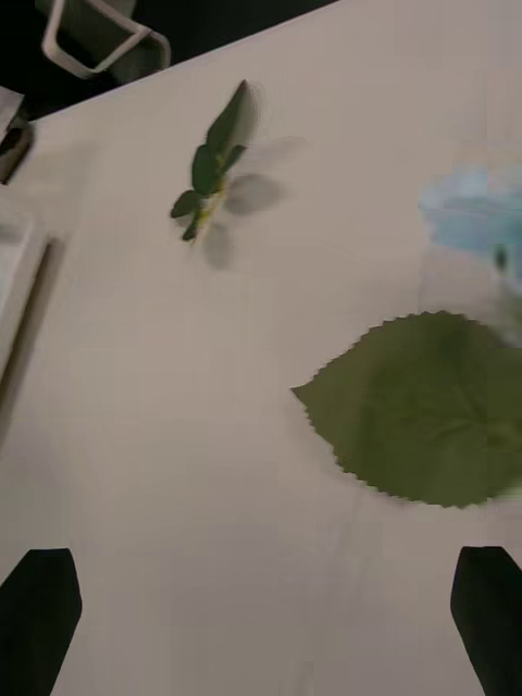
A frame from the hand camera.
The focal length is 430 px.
3D distance between the spot at <41, 546> and the spot at <460, 199> (millimeters):
438
camera depth of the spot at <129, 410> (millimeters):
353
lens-to-spot at <41, 546> distance (millimeters):
395
the spot at <331, 598> vs the spot at <225, 599> closest:
spot at <331, 598>
depth reading for the spot at <460, 199> (millimeters):
215
the spot at <185, 36> z-depth (millimeters):
1986
range the spot at <185, 36> to the spot at <129, 410> (millimeters):
2245
